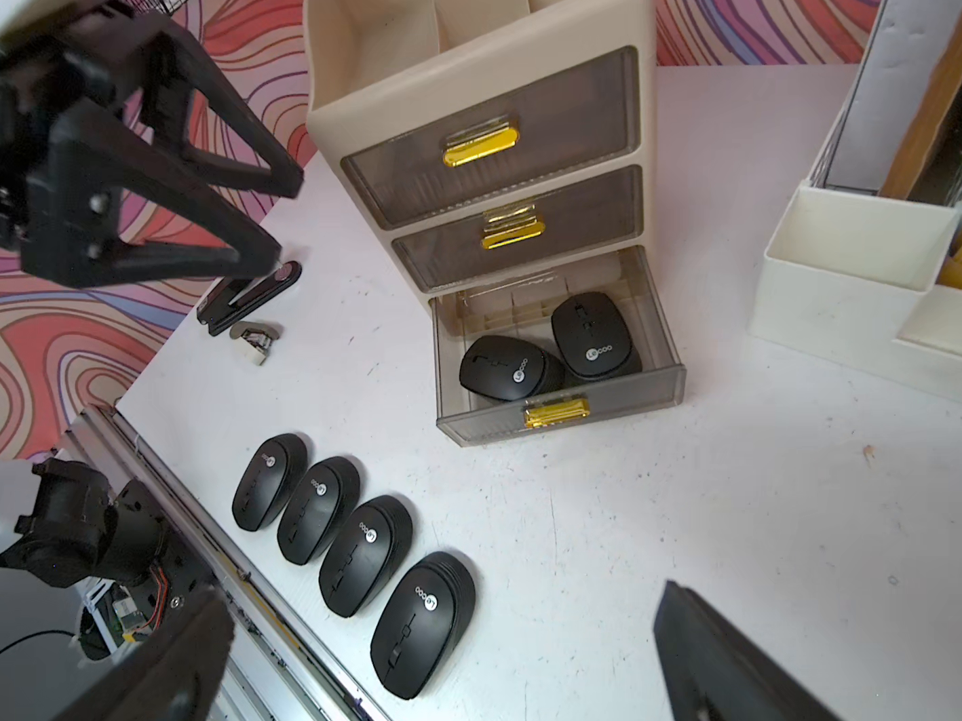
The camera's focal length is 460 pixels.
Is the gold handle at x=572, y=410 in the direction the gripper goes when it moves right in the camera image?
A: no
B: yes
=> B: yes
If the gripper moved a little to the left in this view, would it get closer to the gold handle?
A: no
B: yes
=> A: no
